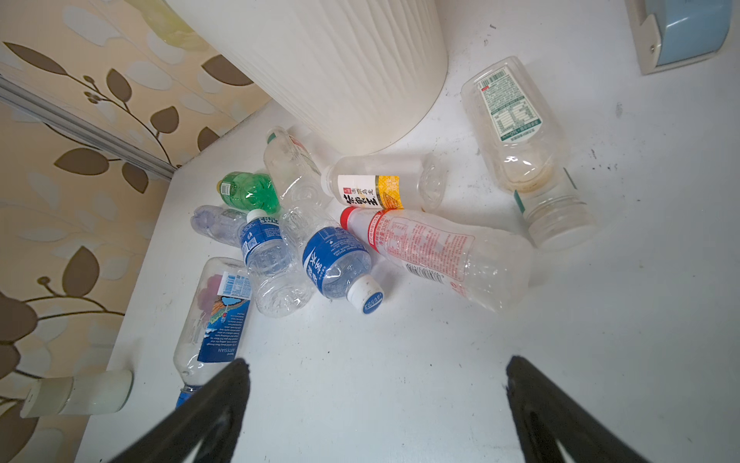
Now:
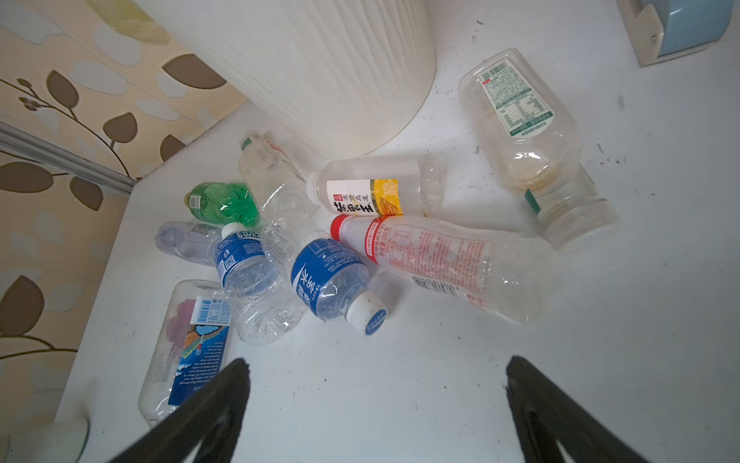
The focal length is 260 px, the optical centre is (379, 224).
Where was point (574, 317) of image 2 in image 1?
[551, 310]
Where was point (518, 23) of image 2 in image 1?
[529, 28]
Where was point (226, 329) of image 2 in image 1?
[247, 302]
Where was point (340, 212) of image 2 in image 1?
[349, 204]
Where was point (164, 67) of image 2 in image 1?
[203, 66]
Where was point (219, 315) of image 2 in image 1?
[242, 289]
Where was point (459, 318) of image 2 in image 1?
[448, 305]
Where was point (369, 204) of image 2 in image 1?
[374, 197]
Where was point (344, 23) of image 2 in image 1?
[356, 35]
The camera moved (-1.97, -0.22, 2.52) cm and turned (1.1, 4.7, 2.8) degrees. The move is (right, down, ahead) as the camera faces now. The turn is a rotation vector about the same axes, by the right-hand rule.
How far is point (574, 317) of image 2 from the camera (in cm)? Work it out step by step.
Match in image 1: (551, 310)
Lens distortion: small
Corrected for the turn = (551, 310) rotated by (-1.1, -4.7, -2.8) degrees = (527, 304)
Shift in x = 527 − 574 = -47 px
Pixels from centre = 527 − 379 = 148 px
Depth = (focal length × move right − pixels from centre × move ahead) / shift = (260 × (-1.97) − 148 × 2.52) / (-47) = (-512.2 − 372.96) / (-47) = -885.16 / (-47) = 18.8 cm
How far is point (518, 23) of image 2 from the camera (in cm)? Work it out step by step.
Match in image 1: (529, 28)
Lens distortion: small, but non-square pixels can throw off triangulation
Depth ≈ 30.1 cm
